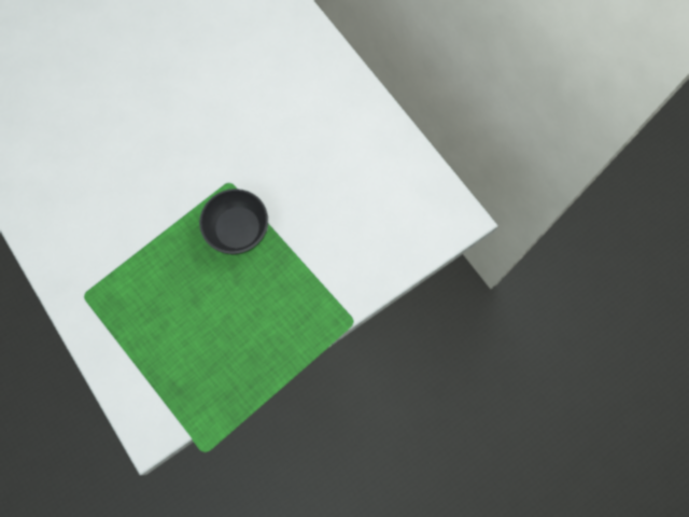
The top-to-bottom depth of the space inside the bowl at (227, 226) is 2.7 cm.
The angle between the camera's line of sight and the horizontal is 73°.
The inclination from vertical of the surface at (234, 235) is 90°.
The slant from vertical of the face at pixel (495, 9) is 0°.
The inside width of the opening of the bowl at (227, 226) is 8.6 cm.
